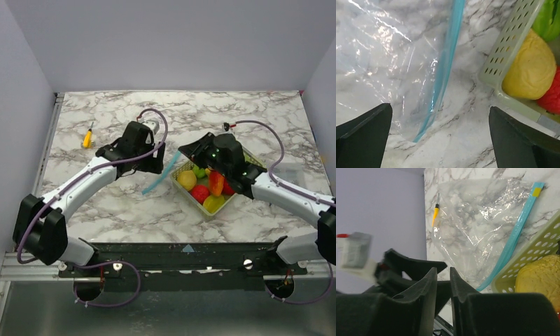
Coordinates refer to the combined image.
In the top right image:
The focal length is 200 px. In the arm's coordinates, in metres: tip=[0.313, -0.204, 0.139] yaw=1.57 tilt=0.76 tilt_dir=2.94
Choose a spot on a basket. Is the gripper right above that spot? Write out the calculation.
Basket: at (511, 28)
Going straight down, the gripper lands at: (425, 88)
Error right in the picture ≈ 0.103 m
Error up in the picture ≈ 0.077 m
Picture right, in the arm's axes = (cos(yaw), sin(yaw)) = (cos(1.57), sin(1.57)) = (0.001, 1.000)
Picture up, in the arm's axes = (-sin(yaw), cos(yaw)) = (-1.000, 0.001)
Move = error right * picture right + error up * picture up = 0.103 * (0.001, 1.000) + 0.077 * (-1.000, 0.001) = (-0.077, 0.103) m
Target = tip + move = (0.313, -0.204) + (-0.077, 0.103) = (0.236, -0.101) m
Distance to move = sqrt((-0.077)^2 + 0.103^2) = 0.129 m
Lined up (within 0.02 m)? 0.129 >= 0.02, so no
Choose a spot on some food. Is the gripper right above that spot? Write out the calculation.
Food: at (529, 66)
Going straight down, the gripper lands at: (425, 88)
Error right in the picture ≈ 0.107 m
Error up in the picture ≈ 0.032 m
Picture right, in the arm's axes = (cos(yaw), sin(yaw)) = (cos(1.57), sin(1.57)) = (0.001, 1.000)
Picture up, in the arm's axes = (-sin(yaw), cos(yaw)) = (-1.000, 0.001)
Move = error right * picture right + error up * picture up = 0.107 * (0.001, 1.000) + 0.032 * (-1.000, 0.001) = (-0.032, 0.107) m
Target = tip + move = (0.313, -0.204) + (-0.032, 0.107) = (0.281, -0.097) m
Distance to move = sqrt((-0.032)^2 + 0.107^2) = 0.112 m
Lined up (within 0.02 m)? 0.112 >= 0.02, so no
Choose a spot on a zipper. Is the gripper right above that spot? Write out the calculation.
Zipper: at (453, 28)
Going straight down, the gripper lands at: (425, 88)
Error right in the picture ≈ 0.038 m
Error up in the picture ≈ 0.080 m
Picture right, in the arm's axes = (cos(yaw), sin(yaw)) = (cos(1.57), sin(1.57)) = (0.001, 1.000)
Picture up, in the arm's axes = (-sin(yaw), cos(yaw)) = (-1.000, 0.001)
Move = error right * picture right + error up * picture up = 0.038 * (0.001, 1.000) + 0.080 * (-1.000, 0.001) = (-0.080, 0.038) m
Target = tip + move = (0.313, -0.204) + (-0.080, 0.038) = (0.233, -0.166) m
Distance to move = sqrt((-0.080)^2 + 0.038^2) = 0.089 m
Lined up (within 0.02 m)? 0.089 >= 0.02, so no
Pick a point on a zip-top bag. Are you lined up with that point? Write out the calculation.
Zip-top bag: at (359, 38)
Going straight down, the gripper lands at: (425, 88)
Error right in the picture ≈ -0.081 m
Error up in the picture ≈ 0.066 m
Picture right, in the arm's axes = (cos(yaw), sin(yaw)) = (cos(1.57), sin(1.57)) = (0.001, 1.000)
Picture up, in the arm's axes = (-sin(yaw), cos(yaw)) = (-1.000, 0.001)
Move = error right * picture right + error up * picture up = -0.081 * (0.001, 1.000) + 0.066 * (-1.000, 0.001) = (-0.066, -0.081) m
Target = tip + move = (0.313, -0.204) + (-0.066, -0.081) = (0.247, -0.285) m
Distance to move = sqrt((-0.066)^2 + (-0.081)^2) = 0.104 m
Lined up (within 0.02 m)? 0.104 >= 0.02, so no
